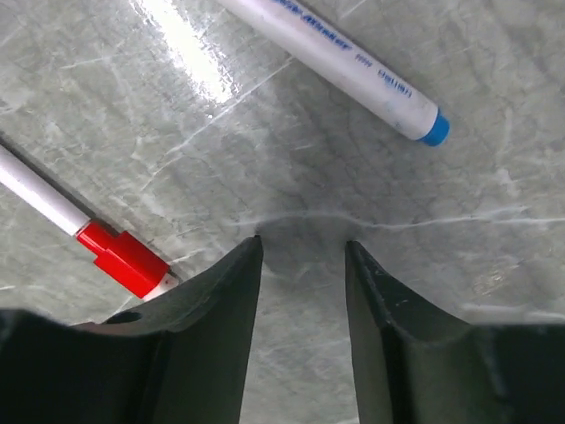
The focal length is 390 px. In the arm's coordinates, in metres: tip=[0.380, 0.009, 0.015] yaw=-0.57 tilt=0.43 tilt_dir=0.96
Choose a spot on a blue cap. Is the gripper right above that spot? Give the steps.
Blue cap: pixel (438, 133)
Where the gripper would land: (303, 242)
Offset right in the picture ≈ 0.043 m
Offset up in the picture ≈ 0.048 m
Picture right, in the arm's axes = (cos(yaw), sin(yaw)) = (cos(-0.57), sin(-0.57)) = (0.842, -0.540)
Picture up, in the arm's axes = (-sin(yaw), cos(yaw)) = (0.540, 0.842)
Move = offset right * picture right + offset up * picture up = 0.043 * (0.842, -0.540) + 0.048 * (0.540, 0.842) = (0.062, 0.017) m
Goal = tip + move = (0.380, 0.009) + (0.062, 0.017) = (0.442, 0.026) m
Length of the move = sqrt(0.062^2 + 0.017^2) = 0.064 m
Lined up (within 0.02 m)? 0.064 >= 0.02, so no
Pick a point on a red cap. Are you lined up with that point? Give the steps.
Red cap: pixel (125, 258)
Where the gripper would land: (303, 242)
Offset right in the picture ≈ -0.067 m
Offset up in the picture ≈ -0.004 m
Picture right, in the arm's axes = (cos(yaw), sin(yaw)) = (cos(-0.57), sin(-0.57)) = (0.842, -0.540)
Picture up, in the arm's axes = (-sin(yaw), cos(yaw)) = (0.540, 0.842)
Move = offset right * picture right + offset up * picture up = -0.067 * (0.842, -0.540) + (-0.004) * (0.540, 0.842) = (-0.059, 0.033) m
Goal = tip + move = (0.380, 0.009) + (-0.059, 0.033) = (0.321, 0.042) m
Length of the move = sqrt((-0.059)^2 + 0.033^2) = 0.068 m
Lined up (within 0.02 m)? 0.068 >= 0.02, so no
